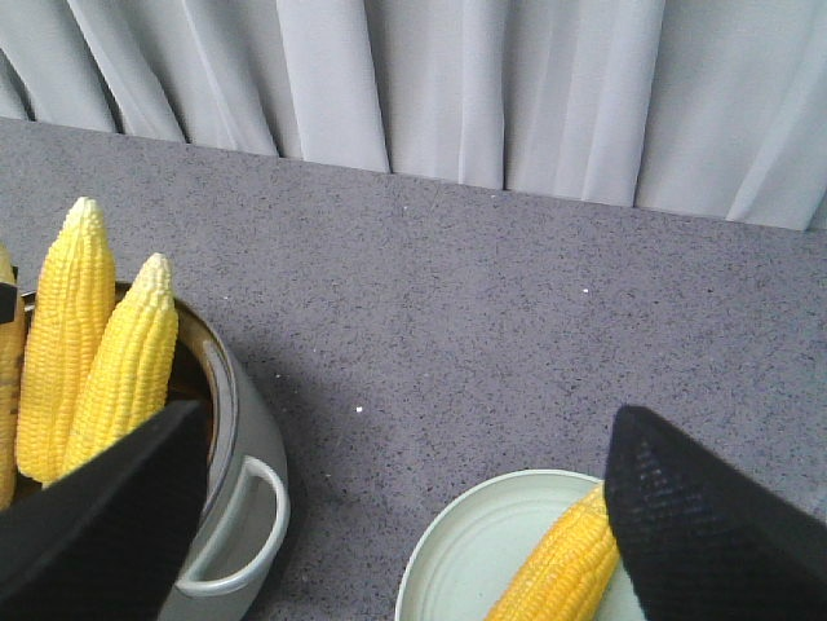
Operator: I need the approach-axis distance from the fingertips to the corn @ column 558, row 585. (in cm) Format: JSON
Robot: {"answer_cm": 18.5}
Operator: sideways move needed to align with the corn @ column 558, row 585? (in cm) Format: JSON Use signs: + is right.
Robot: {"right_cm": 8.5}
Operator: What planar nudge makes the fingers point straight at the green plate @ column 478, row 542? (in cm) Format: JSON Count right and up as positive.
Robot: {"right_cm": 4.6, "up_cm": -24.1}
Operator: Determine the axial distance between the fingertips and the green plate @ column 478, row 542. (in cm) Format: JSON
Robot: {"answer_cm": 24.2}
